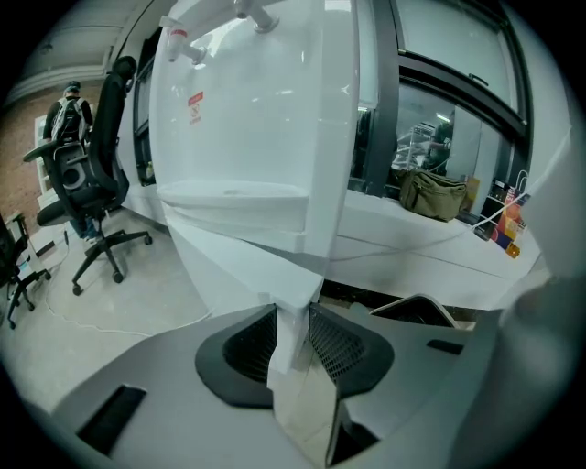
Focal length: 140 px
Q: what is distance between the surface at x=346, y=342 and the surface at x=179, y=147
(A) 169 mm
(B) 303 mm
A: (B)
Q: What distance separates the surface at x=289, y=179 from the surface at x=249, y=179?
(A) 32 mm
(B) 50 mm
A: (B)
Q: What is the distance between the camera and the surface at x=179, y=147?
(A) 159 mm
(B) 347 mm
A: (A)
